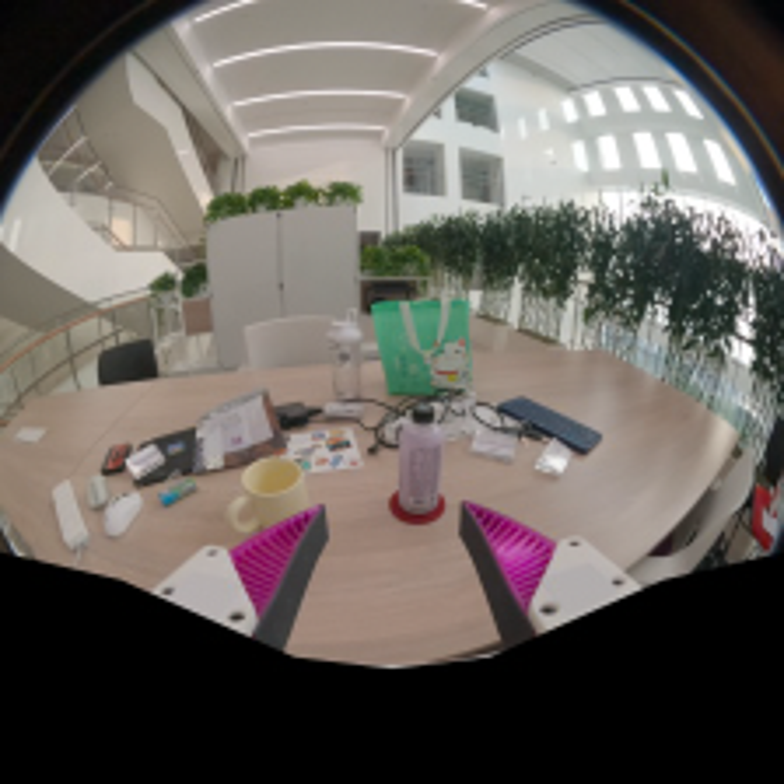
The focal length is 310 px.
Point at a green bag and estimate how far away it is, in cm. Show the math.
Location: (421, 344)
Edges: (378, 349), (468, 344)
Size in the image = sqrt((468 - 378)**2 + (349 - 344)**2) = 90 px
True size ~ 24.1 cm
Depth = focal length * true size / size in the image = 310 * 24.1 / 90 = 83.0 cm
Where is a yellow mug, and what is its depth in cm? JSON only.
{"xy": [278, 502], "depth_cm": 36.8}
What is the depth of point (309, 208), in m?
2.427
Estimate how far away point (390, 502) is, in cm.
47.1
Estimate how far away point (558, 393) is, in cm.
88.7
